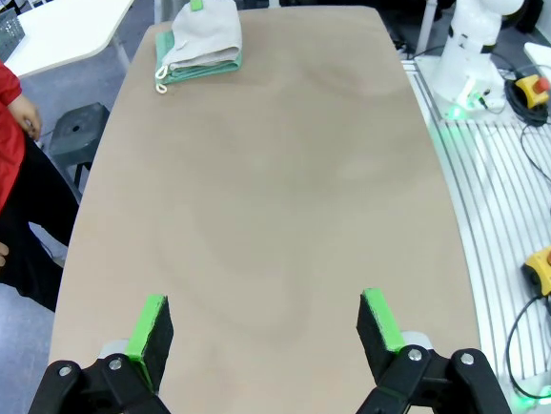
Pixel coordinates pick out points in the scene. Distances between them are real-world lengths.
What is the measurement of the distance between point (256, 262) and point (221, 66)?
0.419m

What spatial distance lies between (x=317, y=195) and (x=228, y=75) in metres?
0.326

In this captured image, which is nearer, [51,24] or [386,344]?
[386,344]

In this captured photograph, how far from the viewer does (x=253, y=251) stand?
1.525 feet

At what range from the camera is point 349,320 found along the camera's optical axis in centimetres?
41.0

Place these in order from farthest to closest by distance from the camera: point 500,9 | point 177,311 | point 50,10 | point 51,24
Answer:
point 50,10 > point 51,24 > point 500,9 > point 177,311

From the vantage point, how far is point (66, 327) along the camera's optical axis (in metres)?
0.419

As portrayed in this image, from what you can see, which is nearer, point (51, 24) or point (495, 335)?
point (495, 335)

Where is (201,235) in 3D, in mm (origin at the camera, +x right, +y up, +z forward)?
(-105, -40, 482)

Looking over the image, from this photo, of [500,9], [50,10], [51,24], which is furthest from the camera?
[50,10]

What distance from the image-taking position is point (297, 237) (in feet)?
1.544

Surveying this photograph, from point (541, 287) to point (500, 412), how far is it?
622mm

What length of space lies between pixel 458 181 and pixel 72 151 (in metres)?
1.346

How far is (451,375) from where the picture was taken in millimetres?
86

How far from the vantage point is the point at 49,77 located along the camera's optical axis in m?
2.201

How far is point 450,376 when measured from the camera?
8.6 centimetres

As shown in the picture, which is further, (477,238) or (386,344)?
(477,238)

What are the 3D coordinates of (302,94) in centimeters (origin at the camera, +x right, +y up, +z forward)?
(5.0, 20.4, 60.9)

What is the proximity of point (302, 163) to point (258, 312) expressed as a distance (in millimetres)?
237

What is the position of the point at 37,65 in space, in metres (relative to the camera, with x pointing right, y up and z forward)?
(-0.707, 0.424, 0.796)

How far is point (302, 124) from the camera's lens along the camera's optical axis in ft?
1.876

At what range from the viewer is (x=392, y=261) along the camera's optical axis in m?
0.444

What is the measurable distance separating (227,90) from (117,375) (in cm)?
61.1
